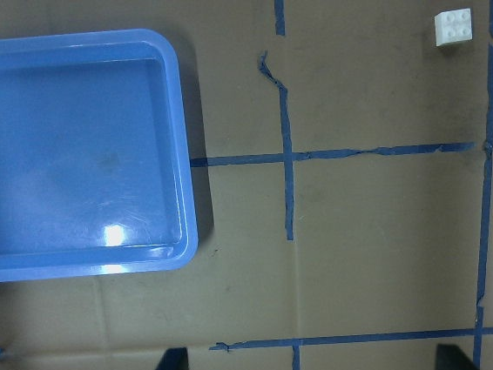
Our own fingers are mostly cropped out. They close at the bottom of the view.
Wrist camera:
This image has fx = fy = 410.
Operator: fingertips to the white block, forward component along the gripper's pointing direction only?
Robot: Approx. 291 mm.
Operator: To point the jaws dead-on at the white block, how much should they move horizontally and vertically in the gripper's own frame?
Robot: Move 170 mm right and 222 mm up.
